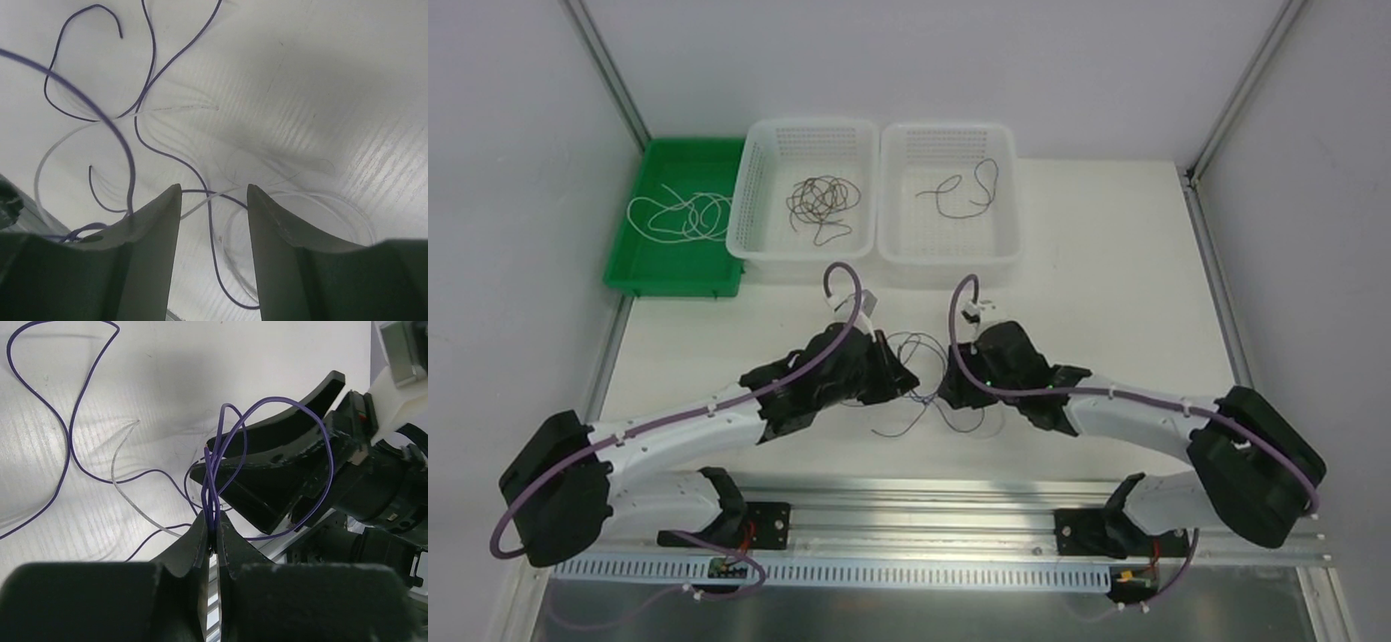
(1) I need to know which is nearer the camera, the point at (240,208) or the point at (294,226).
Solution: the point at (294,226)
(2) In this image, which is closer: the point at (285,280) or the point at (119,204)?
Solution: the point at (285,280)
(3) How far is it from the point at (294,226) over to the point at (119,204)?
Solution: around 18.3 centimetres
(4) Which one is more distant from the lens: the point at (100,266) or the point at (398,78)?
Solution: the point at (398,78)
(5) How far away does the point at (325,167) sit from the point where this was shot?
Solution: around 16.8 centimetres
